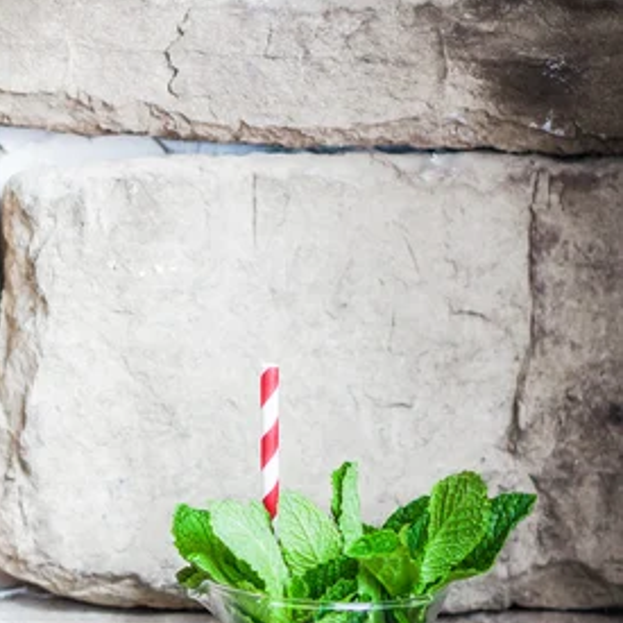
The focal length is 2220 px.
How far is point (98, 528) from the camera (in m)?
1.076
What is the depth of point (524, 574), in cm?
109.5
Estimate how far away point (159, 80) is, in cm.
105.7
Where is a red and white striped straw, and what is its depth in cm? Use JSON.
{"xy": [270, 438], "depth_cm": 98.6}
